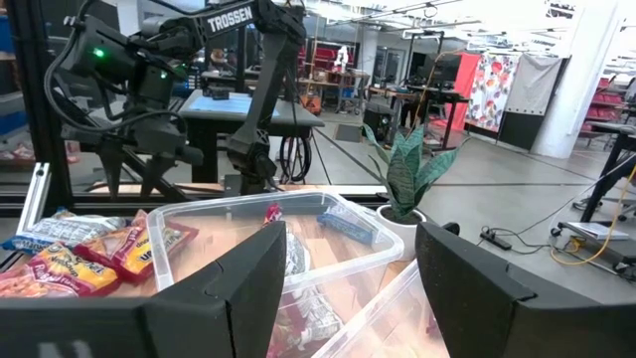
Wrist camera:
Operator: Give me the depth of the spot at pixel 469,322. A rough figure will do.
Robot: 0.07 m
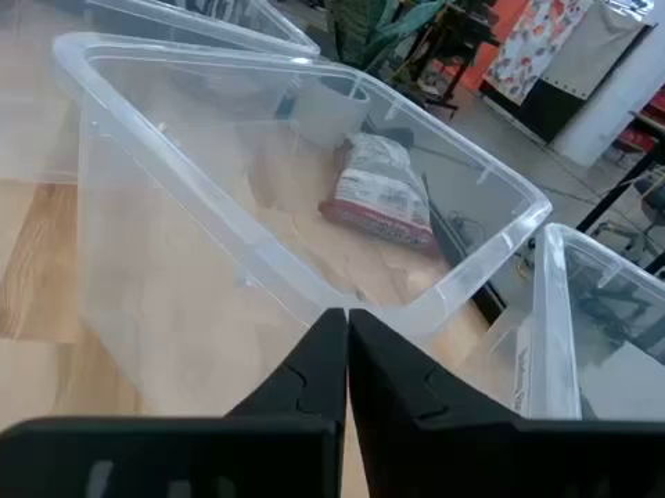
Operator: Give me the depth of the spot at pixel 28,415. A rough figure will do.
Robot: 0.20 m
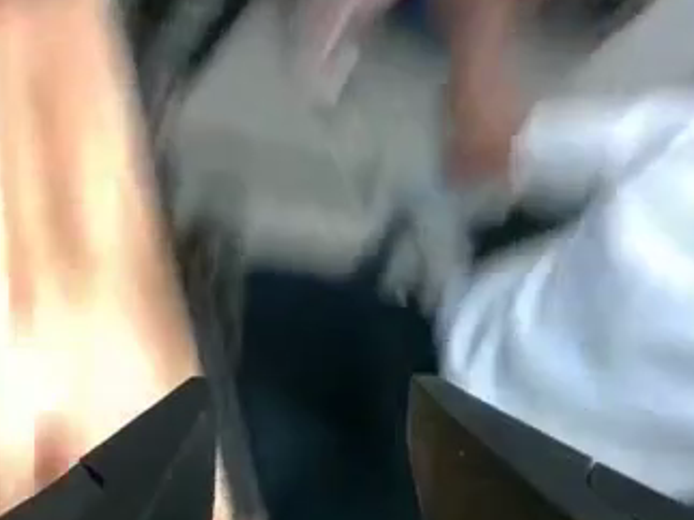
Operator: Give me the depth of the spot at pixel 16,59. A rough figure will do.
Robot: 0.53 m
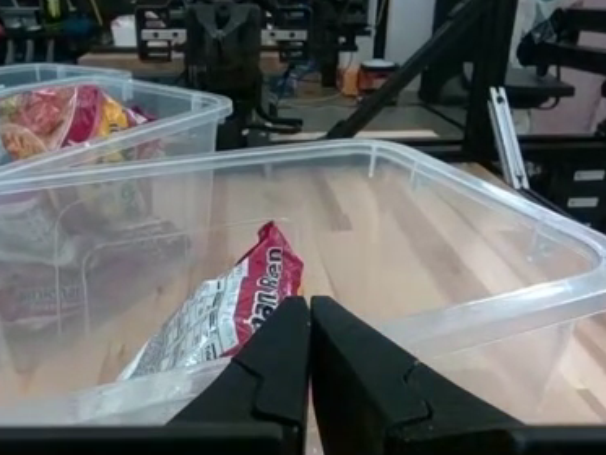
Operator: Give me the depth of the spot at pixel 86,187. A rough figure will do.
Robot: 0.28 m
